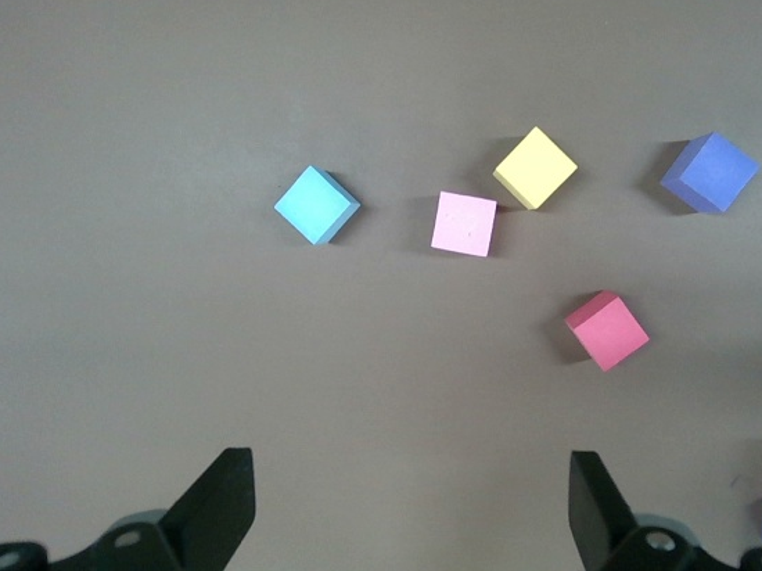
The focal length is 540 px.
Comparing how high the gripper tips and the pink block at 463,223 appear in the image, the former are lower.
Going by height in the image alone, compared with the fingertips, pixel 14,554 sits lower.
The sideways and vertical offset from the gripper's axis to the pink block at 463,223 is 29 mm to the right and 84 mm up.
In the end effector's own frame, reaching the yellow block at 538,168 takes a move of 106 mm to the right, 142 mm up and 407 mm forward.
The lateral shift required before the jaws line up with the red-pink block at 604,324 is 181 mm to the right.
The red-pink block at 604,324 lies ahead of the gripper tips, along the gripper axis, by 411 mm.
